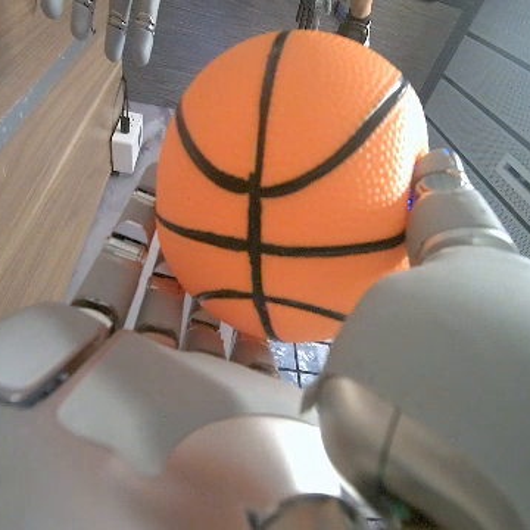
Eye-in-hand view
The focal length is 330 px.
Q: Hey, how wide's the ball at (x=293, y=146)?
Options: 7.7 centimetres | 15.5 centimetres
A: 7.7 centimetres
